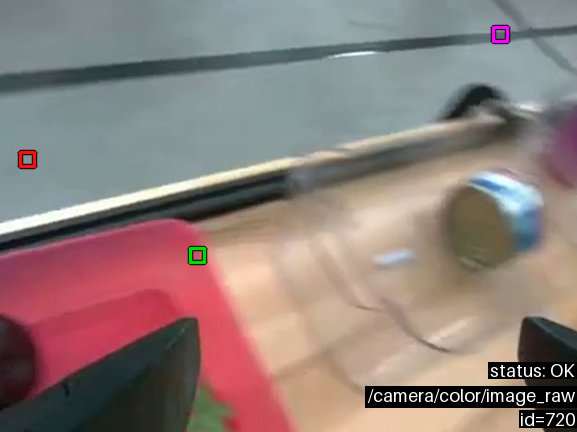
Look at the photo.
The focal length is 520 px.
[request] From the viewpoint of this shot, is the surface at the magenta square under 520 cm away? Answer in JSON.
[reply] {"result": true}
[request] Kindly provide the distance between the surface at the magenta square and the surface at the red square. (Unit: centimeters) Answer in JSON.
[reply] {"result_cm": 246}
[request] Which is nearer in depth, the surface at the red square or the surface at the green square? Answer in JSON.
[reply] {"result": "surface at the green square"}
